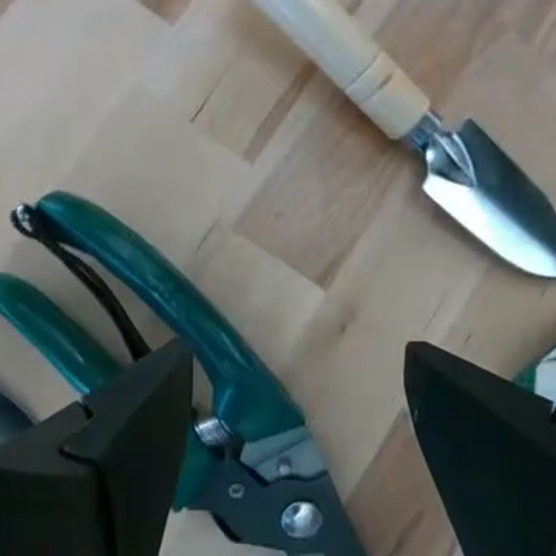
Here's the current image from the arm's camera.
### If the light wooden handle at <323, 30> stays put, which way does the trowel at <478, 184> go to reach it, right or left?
Left.

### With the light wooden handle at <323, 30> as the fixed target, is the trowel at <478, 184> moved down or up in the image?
Up.

